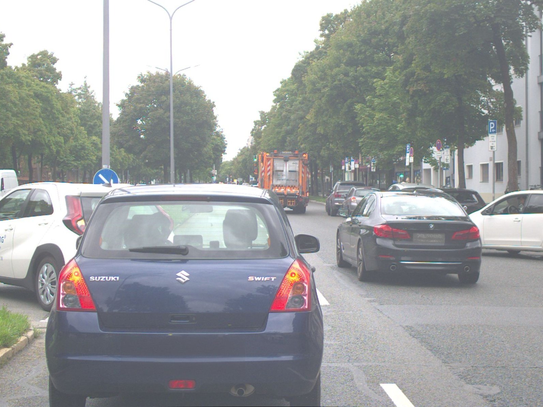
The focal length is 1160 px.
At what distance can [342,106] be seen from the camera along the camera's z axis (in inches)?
2477

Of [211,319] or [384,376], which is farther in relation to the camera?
[384,376]

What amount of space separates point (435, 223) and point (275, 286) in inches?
408

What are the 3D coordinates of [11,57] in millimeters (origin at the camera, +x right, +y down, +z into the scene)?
(-17567, -9790, 78135)

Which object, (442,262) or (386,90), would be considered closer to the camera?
(442,262)

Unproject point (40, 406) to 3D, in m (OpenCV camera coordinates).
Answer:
(-1.38, 1.20, 6.93)

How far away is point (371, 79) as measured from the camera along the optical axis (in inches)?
2312

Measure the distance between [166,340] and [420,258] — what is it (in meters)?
10.4

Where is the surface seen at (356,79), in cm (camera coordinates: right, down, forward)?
(431, -620, 5869)

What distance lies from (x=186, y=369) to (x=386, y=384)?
8.92 feet

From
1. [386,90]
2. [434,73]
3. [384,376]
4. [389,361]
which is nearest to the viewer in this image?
[384,376]

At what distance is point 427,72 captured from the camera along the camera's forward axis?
40093 millimetres

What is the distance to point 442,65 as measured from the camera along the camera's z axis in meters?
40.5

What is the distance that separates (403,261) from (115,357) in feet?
34.7

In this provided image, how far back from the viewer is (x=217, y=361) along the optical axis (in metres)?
6.67

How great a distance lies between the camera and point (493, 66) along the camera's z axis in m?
34.9

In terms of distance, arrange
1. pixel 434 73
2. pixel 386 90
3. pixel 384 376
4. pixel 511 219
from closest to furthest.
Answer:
1. pixel 384 376
2. pixel 511 219
3. pixel 434 73
4. pixel 386 90

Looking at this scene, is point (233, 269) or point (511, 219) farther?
point (511, 219)

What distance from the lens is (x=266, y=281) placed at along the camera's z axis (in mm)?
6788

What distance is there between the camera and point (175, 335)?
21.5ft

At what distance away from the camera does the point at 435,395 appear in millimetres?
8398

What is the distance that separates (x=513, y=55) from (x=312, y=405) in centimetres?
2957

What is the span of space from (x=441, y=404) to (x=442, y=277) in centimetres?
899
